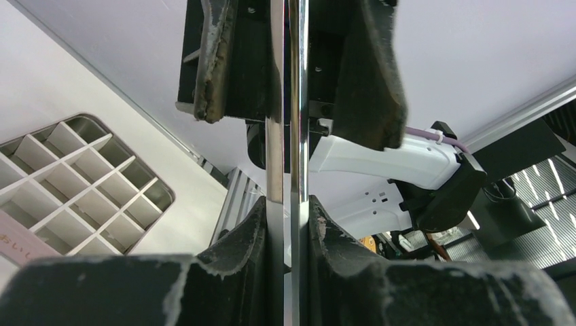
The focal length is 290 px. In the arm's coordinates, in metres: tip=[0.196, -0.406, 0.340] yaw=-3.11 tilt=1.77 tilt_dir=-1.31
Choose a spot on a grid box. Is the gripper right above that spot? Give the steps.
Grid box: at (88, 170)
Going straight down, the gripper lands: below the picture
Offset right in the picture ~ -0.089 m
Offset up in the picture ~ 0.207 m
Picture right, in the arm's axes = (cos(yaw), sin(yaw)) = (cos(-3.11), sin(-3.11)) = (-1.000, -0.032)
Picture up, in the arm's axes = (-sin(yaw), cos(yaw)) = (0.032, -1.000)
Move = offset right * picture right + offset up * picture up = -0.089 * (-1.000, -0.032) + 0.207 * (0.032, -1.000) = (0.096, -0.204) m
Goal = tip + move = (0.196, -0.406) + (0.096, -0.204) = (0.292, -0.610) m
Length of the move = sqrt(0.096**2 + (-0.204)**2) = 0.225 m
Lined up (within 0.02 m)? 0.225 >= 0.02, so no
